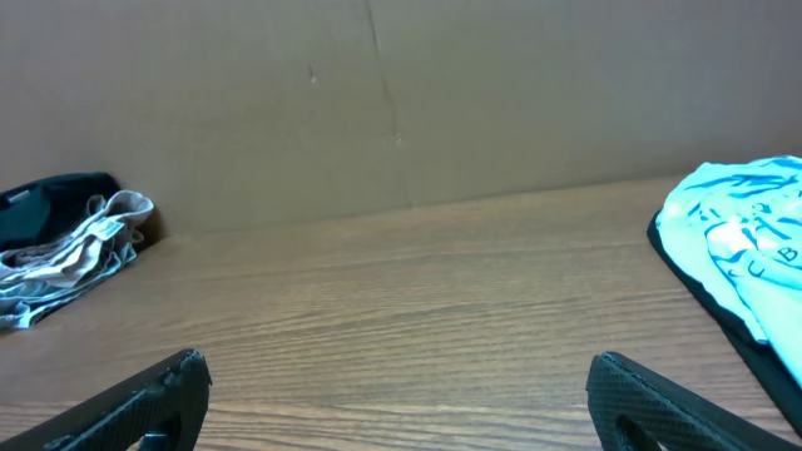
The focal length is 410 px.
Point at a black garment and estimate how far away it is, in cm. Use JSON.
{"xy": [43, 207], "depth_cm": 60.1}
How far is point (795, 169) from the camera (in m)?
0.465
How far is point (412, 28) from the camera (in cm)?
51.6
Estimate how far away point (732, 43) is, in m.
0.481
